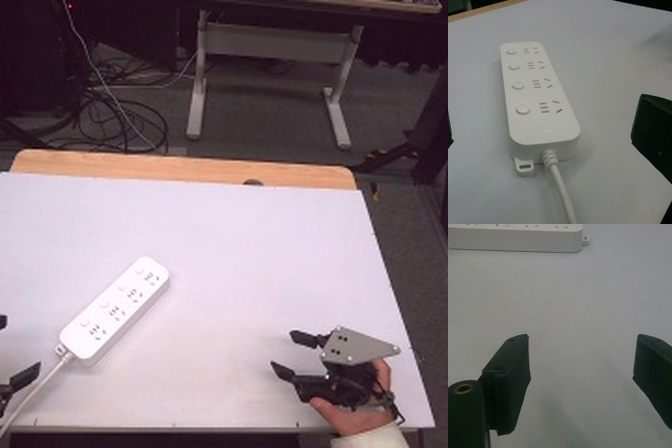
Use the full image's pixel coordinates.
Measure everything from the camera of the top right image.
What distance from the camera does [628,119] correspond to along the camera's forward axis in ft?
0.85

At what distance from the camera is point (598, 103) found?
0.28 meters

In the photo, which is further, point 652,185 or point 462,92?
point 462,92

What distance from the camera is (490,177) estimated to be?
0.18m

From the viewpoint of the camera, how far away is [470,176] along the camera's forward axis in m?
0.18

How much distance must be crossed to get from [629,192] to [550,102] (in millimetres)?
111

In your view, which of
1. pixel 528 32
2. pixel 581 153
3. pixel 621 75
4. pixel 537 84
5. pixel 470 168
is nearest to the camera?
pixel 470 168

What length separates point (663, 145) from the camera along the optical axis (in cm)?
8.5

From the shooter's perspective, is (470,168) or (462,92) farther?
(462,92)

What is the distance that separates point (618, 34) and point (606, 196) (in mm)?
372

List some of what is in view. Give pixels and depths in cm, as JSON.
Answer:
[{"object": "round button", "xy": [523, 109], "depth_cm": 20.3}]

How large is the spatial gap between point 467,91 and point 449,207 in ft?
0.52

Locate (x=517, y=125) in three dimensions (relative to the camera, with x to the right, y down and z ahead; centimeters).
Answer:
(-4.1, 1.3, 18.9)

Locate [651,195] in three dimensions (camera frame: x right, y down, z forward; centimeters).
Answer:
(7.8, 7.2, 19.0)

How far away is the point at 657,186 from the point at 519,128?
0.14 m

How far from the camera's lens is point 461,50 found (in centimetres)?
34.6

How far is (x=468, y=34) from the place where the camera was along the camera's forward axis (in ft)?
1.31

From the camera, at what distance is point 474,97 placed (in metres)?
0.26
